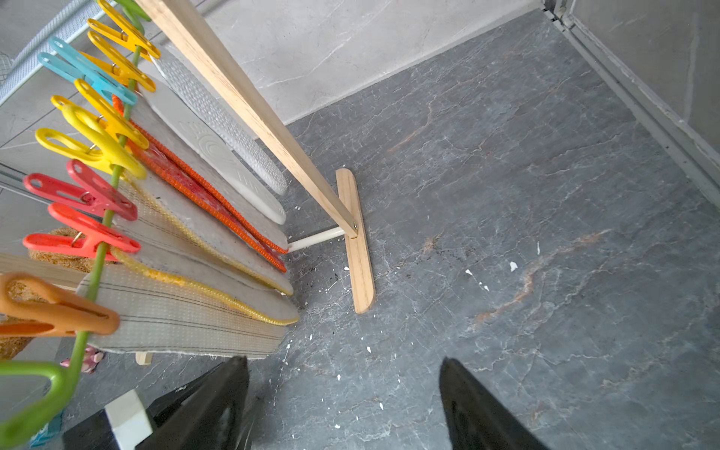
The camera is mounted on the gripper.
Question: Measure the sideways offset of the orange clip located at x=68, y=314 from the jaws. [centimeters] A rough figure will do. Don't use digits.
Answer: Left fourteen centimetres.

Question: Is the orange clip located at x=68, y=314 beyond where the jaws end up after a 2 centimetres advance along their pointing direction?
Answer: Yes.

